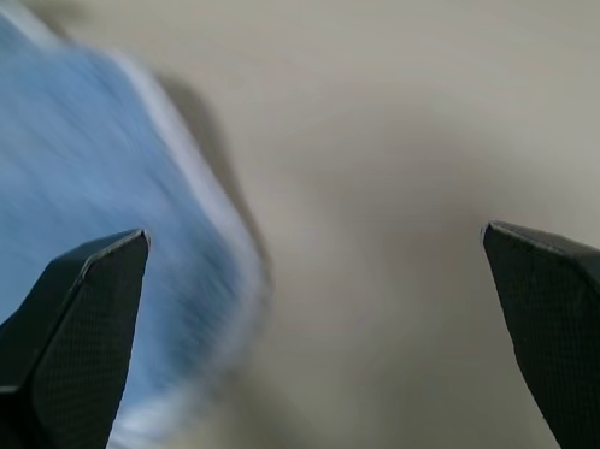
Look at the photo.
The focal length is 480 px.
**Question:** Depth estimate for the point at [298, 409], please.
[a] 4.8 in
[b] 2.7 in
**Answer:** a

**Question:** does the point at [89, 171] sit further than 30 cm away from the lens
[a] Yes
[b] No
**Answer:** b

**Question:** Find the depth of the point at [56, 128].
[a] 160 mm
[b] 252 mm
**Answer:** a

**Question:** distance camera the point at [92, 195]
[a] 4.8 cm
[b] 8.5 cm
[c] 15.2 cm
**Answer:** c

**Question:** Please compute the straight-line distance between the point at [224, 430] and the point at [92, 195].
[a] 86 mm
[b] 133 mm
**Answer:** a

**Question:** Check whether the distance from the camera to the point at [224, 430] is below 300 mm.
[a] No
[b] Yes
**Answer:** b

